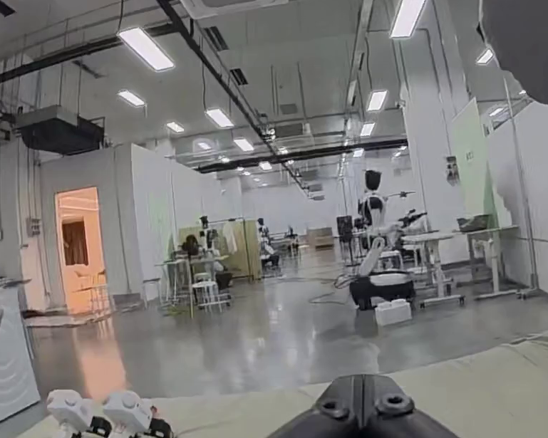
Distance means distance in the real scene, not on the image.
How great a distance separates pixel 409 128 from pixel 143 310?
5476 mm

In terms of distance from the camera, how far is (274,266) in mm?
7811

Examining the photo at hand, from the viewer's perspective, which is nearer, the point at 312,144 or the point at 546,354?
the point at 546,354

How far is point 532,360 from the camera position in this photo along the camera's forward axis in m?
0.99

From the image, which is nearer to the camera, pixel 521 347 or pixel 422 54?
pixel 521 347

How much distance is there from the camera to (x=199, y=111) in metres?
8.40

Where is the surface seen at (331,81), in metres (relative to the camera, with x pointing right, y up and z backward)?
(1.153, 2.953, -8.274)

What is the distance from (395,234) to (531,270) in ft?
5.06

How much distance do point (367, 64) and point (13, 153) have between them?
7209 mm

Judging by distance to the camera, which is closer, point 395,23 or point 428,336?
point 428,336

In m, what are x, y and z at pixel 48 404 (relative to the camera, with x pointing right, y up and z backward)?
(-0.637, -0.497, -0.941)

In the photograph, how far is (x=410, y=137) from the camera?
626.4 centimetres

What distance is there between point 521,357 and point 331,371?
5.894 ft

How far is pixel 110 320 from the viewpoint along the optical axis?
6.09m

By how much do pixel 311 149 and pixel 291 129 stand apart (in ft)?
2.00

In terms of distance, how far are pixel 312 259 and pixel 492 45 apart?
6.64 m

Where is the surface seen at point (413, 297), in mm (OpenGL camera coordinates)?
(1478, -860, -4107)

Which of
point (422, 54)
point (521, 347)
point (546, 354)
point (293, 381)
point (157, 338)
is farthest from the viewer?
point (422, 54)

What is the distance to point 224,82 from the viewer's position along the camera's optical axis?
271.71 inches

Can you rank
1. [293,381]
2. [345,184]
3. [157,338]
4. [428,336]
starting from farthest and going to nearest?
[345,184] > [157,338] > [428,336] > [293,381]

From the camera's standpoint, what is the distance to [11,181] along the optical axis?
273.30 inches

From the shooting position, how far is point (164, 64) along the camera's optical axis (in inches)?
202.34

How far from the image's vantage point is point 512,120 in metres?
3.35
